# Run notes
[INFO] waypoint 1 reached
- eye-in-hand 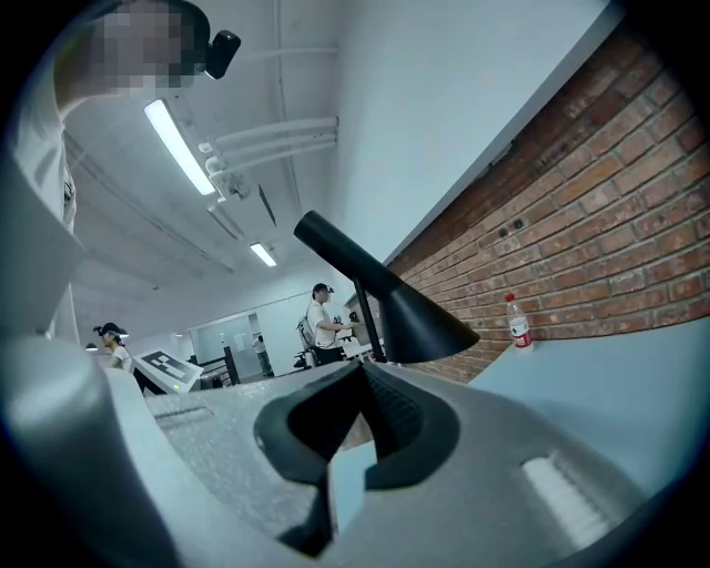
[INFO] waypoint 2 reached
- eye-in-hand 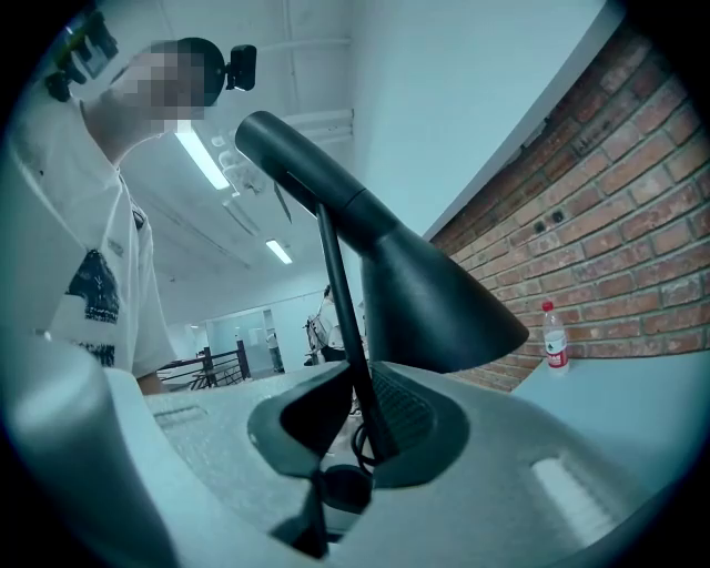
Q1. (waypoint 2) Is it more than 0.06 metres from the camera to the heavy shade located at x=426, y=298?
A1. yes

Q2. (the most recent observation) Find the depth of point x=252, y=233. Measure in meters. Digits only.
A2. 2.36

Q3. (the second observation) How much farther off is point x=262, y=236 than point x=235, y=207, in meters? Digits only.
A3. 0.81

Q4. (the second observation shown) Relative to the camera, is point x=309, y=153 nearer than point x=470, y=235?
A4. yes

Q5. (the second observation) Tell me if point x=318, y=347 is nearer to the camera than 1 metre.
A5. no

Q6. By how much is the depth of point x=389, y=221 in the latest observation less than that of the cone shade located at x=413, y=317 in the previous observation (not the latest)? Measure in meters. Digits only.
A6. 0.07

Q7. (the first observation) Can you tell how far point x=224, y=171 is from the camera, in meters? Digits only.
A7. 1.16

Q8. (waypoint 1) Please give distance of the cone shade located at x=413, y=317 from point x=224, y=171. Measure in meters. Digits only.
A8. 1.98

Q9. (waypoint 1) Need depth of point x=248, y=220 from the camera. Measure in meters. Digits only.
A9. 2.02

